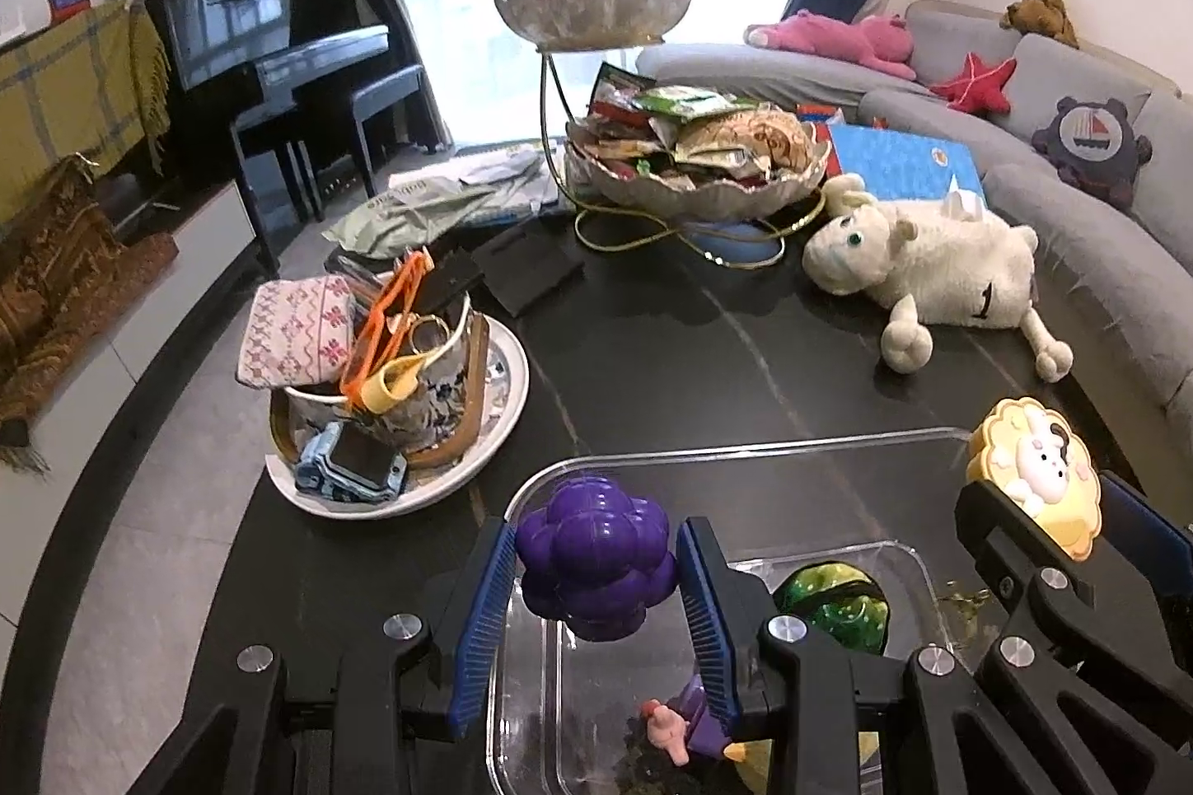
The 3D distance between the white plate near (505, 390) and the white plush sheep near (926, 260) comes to 376 millimetres.
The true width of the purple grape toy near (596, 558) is 32 millimetres.
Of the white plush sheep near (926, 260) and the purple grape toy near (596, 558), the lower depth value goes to the purple grape toy.
